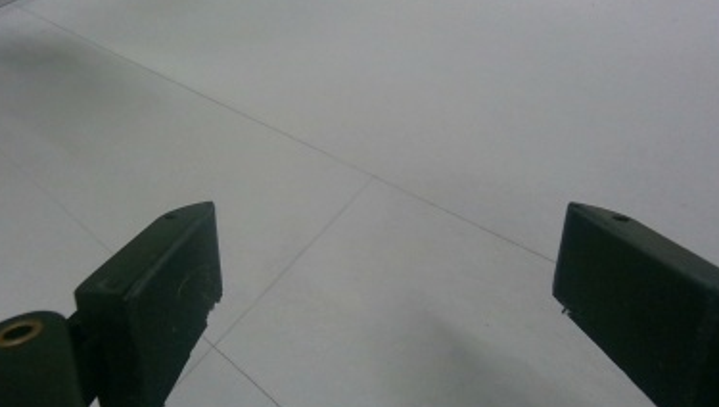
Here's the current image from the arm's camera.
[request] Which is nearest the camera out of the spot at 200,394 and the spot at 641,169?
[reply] the spot at 200,394
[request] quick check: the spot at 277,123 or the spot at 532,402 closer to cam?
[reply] the spot at 532,402
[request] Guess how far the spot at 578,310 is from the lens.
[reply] about 8.0 cm
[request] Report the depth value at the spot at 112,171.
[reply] about 20.2 cm
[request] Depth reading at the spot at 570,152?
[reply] about 18.2 cm
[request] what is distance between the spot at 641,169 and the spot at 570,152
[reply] about 2.7 cm
